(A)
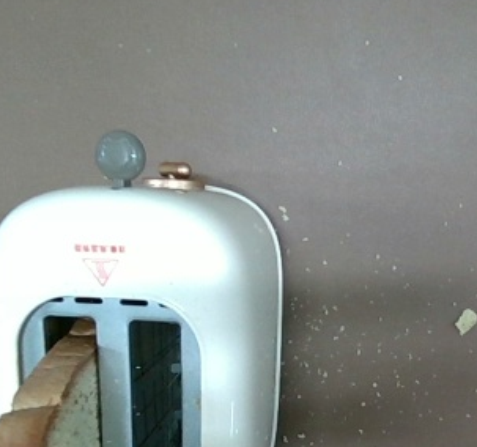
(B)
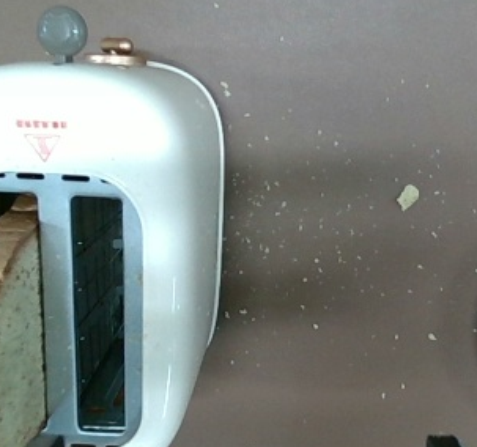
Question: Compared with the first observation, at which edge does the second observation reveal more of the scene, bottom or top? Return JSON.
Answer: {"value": "bottom"}

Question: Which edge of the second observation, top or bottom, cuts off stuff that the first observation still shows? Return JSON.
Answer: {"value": "top"}

